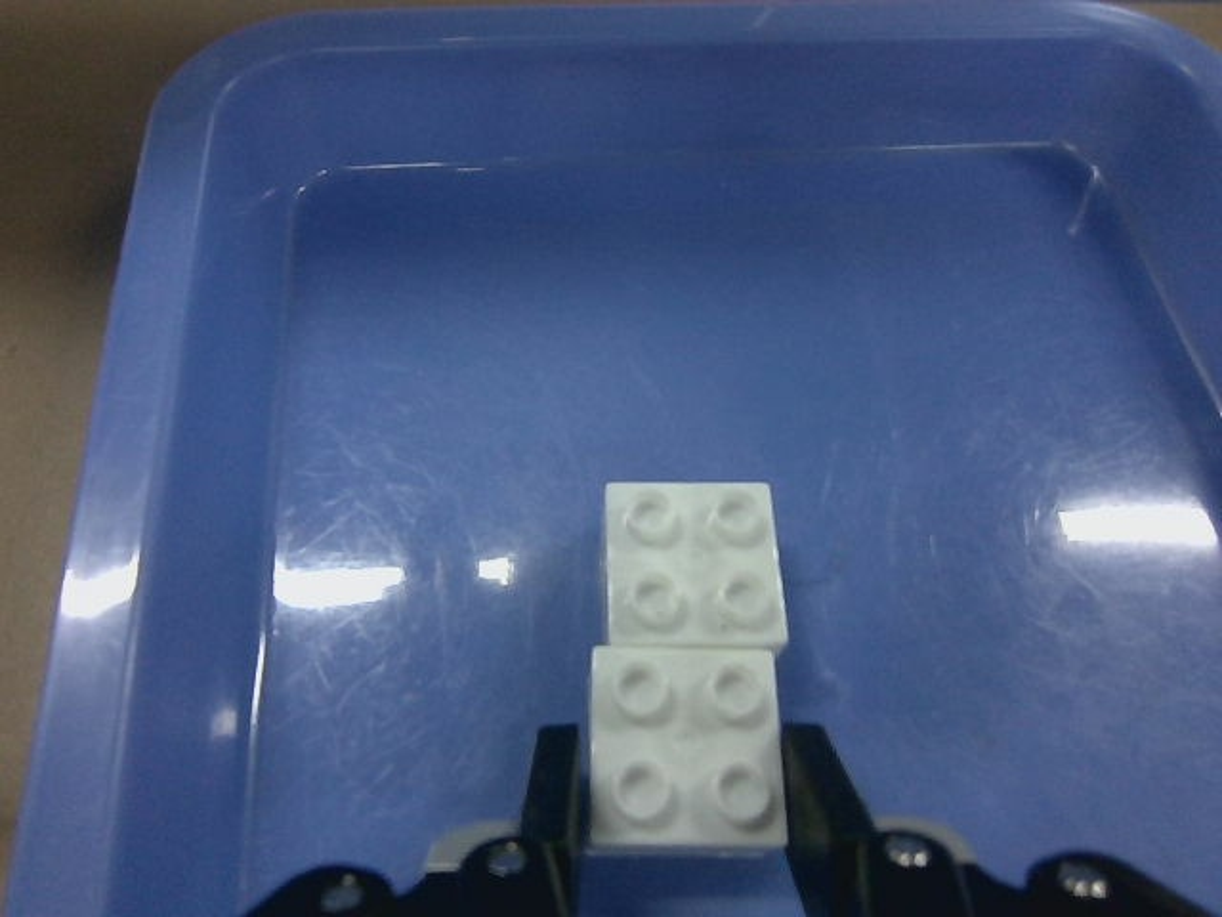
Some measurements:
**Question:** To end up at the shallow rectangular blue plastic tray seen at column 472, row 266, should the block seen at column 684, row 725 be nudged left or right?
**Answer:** left

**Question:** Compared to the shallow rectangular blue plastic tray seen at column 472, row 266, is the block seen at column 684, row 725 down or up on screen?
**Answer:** down

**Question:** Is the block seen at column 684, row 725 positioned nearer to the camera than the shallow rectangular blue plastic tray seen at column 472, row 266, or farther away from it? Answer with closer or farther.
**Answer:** closer

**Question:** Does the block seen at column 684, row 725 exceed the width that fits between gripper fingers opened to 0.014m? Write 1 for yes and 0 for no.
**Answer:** 1

